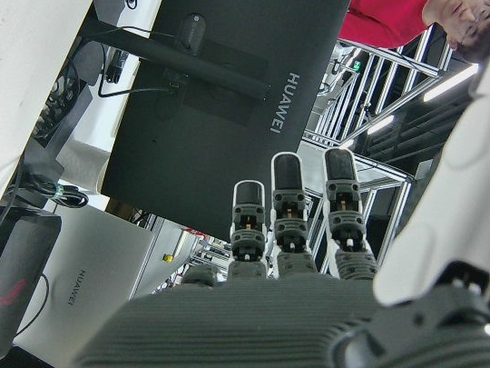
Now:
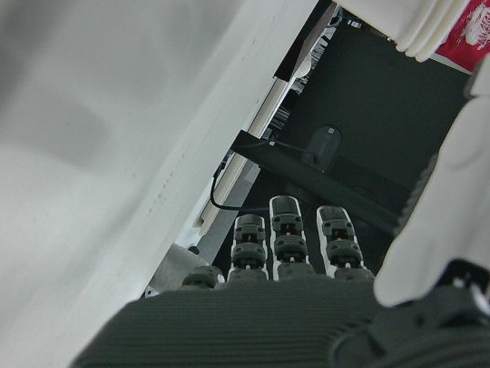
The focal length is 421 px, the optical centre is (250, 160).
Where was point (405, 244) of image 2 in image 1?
on the gripper
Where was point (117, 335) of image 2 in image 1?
on the gripper
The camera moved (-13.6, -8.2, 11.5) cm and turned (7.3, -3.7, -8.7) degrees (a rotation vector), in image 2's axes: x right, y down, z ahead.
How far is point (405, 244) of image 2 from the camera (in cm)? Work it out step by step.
In image 1: it moves with the camera, so can't triangulate
Depth by eye ≈ 8.2 cm
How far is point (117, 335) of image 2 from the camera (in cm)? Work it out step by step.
In image 1: it moves with the camera, so can't triangulate
Depth by eye ≈ 8.9 cm
